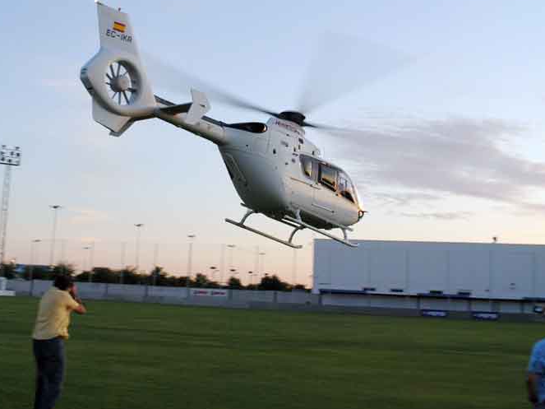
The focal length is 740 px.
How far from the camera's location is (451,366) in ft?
63.9

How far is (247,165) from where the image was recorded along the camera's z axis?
22.6 m

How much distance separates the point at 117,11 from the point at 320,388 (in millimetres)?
11138

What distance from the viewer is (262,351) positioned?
2173 centimetres

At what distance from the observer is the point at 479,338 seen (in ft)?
107

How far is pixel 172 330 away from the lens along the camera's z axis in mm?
30109

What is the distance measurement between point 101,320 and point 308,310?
109 ft

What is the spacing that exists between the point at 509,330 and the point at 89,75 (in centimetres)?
3161

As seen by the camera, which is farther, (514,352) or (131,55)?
(514,352)

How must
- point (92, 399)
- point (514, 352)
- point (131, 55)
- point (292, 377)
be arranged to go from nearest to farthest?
point (92, 399) < point (292, 377) < point (131, 55) < point (514, 352)

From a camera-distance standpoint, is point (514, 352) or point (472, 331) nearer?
point (514, 352)

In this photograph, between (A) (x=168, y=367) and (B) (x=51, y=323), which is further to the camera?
(A) (x=168, y=367)

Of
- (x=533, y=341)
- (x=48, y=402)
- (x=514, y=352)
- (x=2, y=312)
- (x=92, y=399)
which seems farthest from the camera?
(x=2, y=312)

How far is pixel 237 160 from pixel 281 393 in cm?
1024

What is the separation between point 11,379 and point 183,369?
13.3 ft

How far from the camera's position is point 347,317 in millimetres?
54112

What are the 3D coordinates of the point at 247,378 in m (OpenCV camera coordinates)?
(-0.51, 3.60, 15.37)

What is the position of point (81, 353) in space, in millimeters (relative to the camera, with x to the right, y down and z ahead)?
(-4899, 3821, 19163)

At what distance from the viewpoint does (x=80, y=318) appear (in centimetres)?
3416

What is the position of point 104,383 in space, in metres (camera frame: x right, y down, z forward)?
(-3.12, 3.33, 13.87)

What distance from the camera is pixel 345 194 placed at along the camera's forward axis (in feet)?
85.3

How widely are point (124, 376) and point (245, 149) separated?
9261 mm

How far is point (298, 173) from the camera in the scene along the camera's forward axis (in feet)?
77.7
